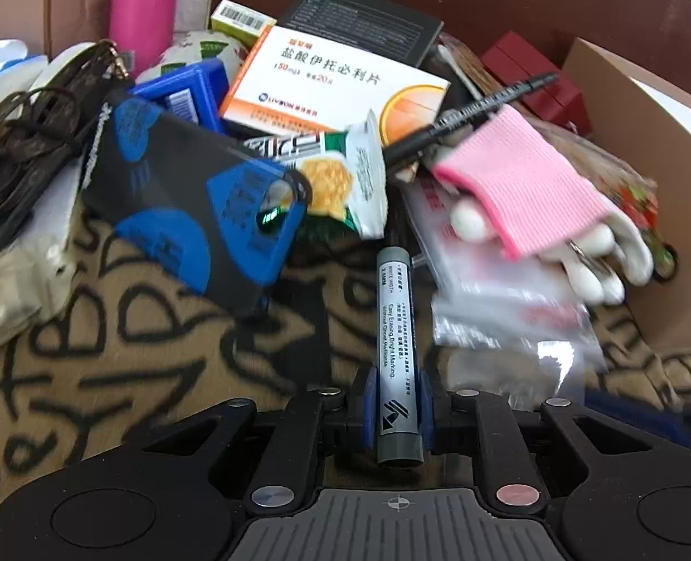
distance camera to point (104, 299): 17.3cm
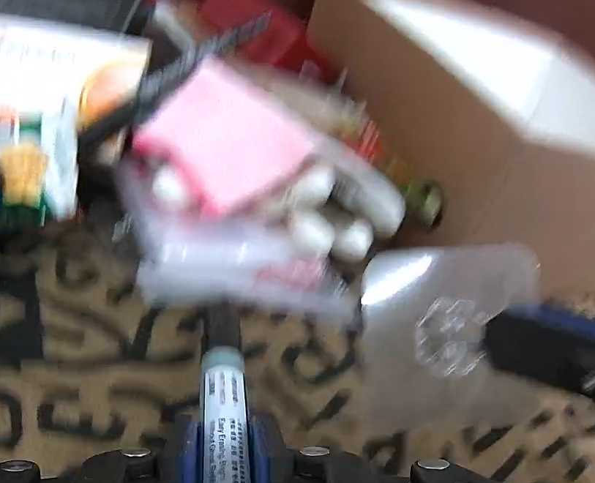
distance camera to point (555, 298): 35.0cm
